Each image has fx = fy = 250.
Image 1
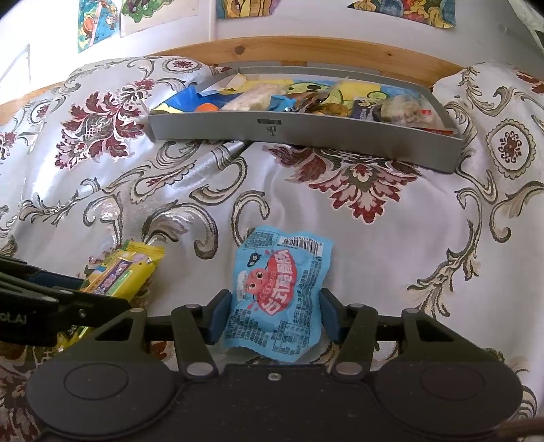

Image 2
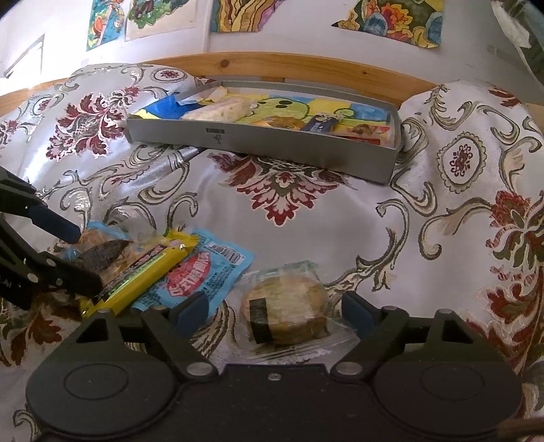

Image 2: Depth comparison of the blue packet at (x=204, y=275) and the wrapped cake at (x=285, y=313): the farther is the blue packet.
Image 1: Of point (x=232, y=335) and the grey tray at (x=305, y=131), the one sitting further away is the grey tray at (x=305, y=131).
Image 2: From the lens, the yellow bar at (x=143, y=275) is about 15 centimeters away.
